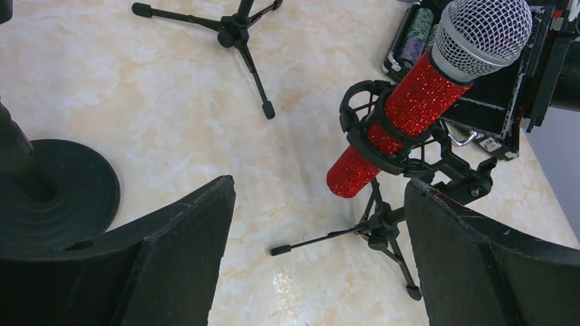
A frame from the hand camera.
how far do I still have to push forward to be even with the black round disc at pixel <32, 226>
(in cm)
~3.6 cm

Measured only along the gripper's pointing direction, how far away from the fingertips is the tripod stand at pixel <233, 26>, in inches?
~11.7 in

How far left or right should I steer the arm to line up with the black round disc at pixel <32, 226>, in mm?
229 mm left

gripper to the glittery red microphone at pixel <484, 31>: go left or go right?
right

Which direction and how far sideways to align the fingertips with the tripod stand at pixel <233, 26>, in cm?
10.4 cm left

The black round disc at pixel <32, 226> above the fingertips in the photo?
no

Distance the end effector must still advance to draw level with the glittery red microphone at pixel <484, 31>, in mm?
~80 mm

